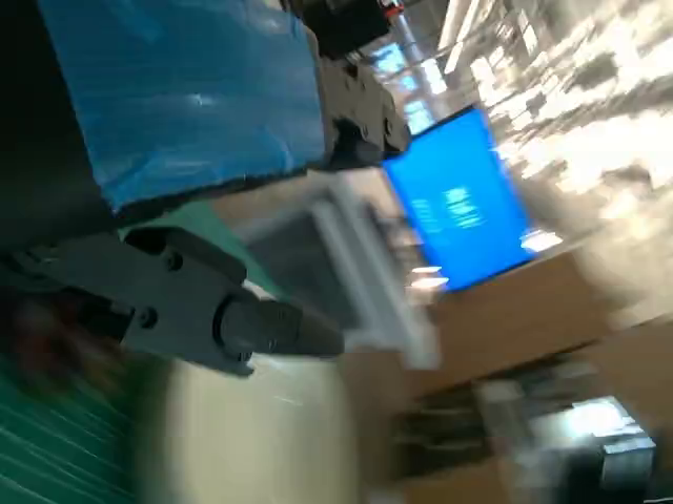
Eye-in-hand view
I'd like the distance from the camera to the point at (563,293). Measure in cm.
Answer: Roughly 391.7 cm from the viewpoint.
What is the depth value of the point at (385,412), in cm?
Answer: The depth is 352.1 cm.
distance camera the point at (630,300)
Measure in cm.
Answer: The point at (630,300) sits about 379.9 cm away.
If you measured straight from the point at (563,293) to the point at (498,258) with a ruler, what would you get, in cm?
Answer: Somewhere around 291.5 cm.
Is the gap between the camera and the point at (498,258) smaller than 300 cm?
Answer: Yes
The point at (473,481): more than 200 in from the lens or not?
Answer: No
